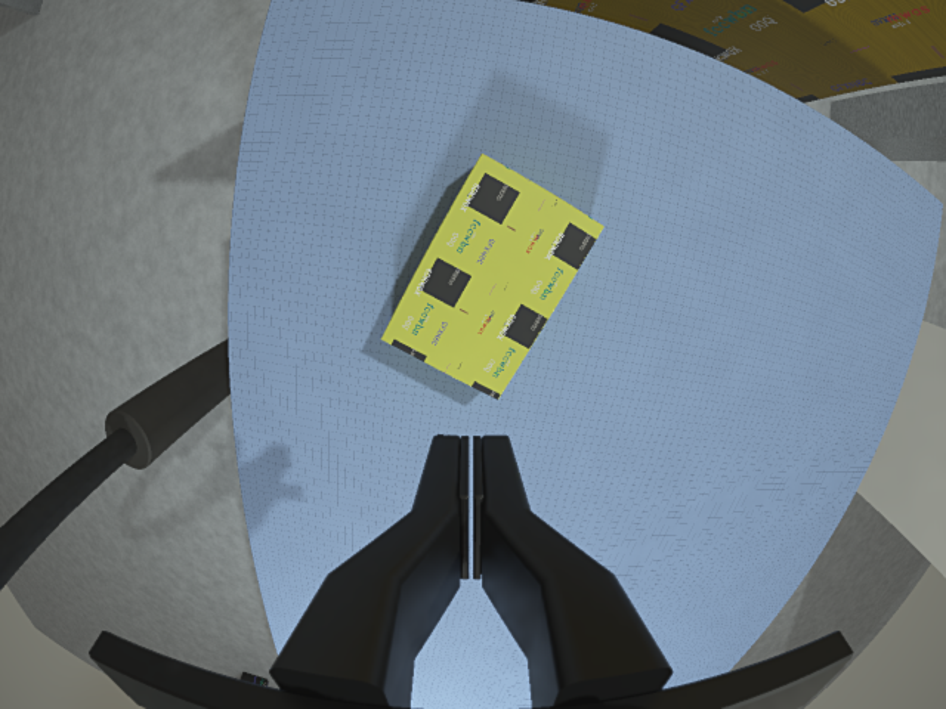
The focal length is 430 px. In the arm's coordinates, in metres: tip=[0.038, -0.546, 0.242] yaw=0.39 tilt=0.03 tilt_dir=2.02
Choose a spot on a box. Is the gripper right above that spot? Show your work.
Box: at (491, 278)
Spot straight below the gripper: (471, 290)
Offset right in the picture: about 0.016 m
Offset up in the picture: about 0.010 m
Picture right, in the arm's axes = (cos(yaw), sin(yaw)) = (cos(0.39), sin(0.39)) = (0.925, 0.380)
Picture up, in the arm's axes = (-sin(yaw), cos(yaw)) = (-0.380, 0.925)
Move = offset right * picture right + offset up * picture up = 0.016 * (0.925, 0.380) + 0.010 * (-0.380, 0.925) = (0.011, 0.015) m
Target = tip + move = (0.038, -0.546) + (0.011, 0.015) = (0.049, -0.531) m
Length of the move = sqrt(0.011^2 + 0.015^2) = 0.019 m
Lined up (within 0.02 m)? 0.019 < 0.02, so yes
